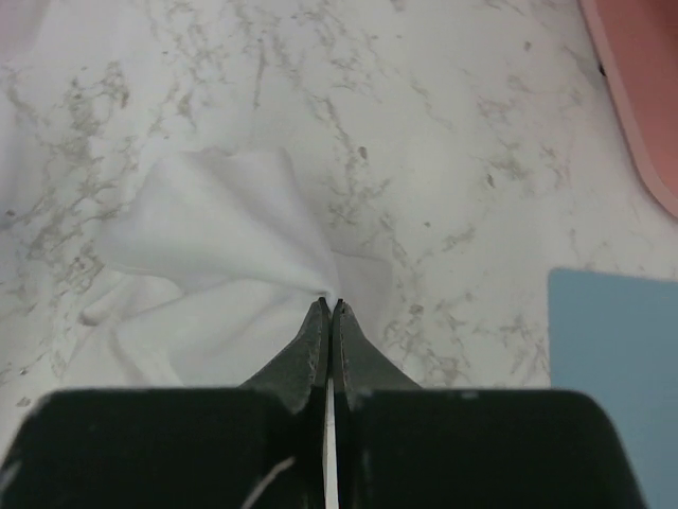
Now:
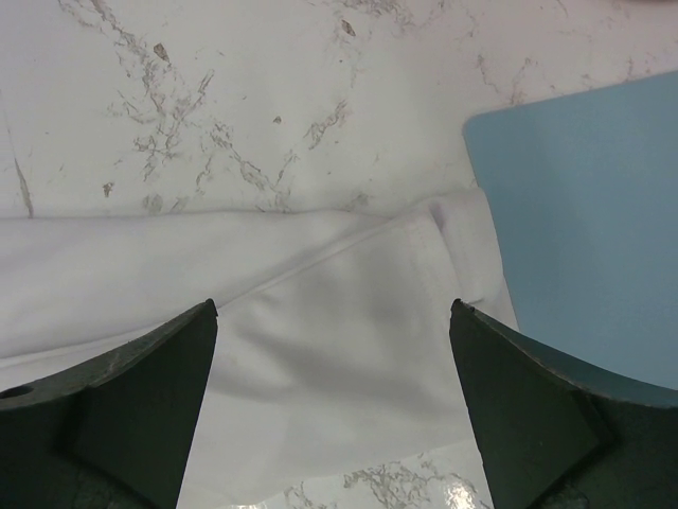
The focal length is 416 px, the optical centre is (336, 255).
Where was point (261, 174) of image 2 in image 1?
[406, 256]
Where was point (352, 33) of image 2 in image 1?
[492, 184]
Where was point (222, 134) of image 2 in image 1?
[388, 220]
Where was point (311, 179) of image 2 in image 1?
[438, 272]
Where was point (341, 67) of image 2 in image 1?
[479, 204]
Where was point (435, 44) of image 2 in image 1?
[545, 211]
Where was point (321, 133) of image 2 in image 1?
[453, 243]
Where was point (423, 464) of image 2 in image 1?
hidden
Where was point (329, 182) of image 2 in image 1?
[450, 278]
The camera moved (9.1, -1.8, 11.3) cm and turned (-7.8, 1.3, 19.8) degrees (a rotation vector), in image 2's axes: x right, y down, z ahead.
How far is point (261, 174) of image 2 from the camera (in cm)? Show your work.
Same point in image 1: (406, 256)
Lens distortion: small
Corrected for the turn = (406, 256) rotated by (7.8, -1.3, -19.8) degrees = (384, 178)
Disparity in x = 384 - 261 = 123 px
Pixels from centre = 384 - 336 = 48 px
Depth = (focal length · move right - pixels from centre · move ahead) / disparity = (416 · 9.1 - 48 · 11.3) / 123 = (3785.6 - 542.4) / 123 = 3243.2 / 123 = 26.4 cm
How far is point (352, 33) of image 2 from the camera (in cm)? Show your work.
Same point in image 1: (492, 184)
Lens distortion: small
Corrected for the turn = (492, 184) rotated by (7.8, -1.3, -19.8) degrees = (444, 76)
Disparity in x = 444 - 352 = 92 px
Pixels from centre = 444 - 336 = 108 px
Depth = (focal length · move right - pixels from centre · move ahead) / disparity = (416 · 9.1 - 108 · 11.3) / 92 = (3785.6 - 1220.4) / 92 = 2565.2 / 92 = 27.9 cm
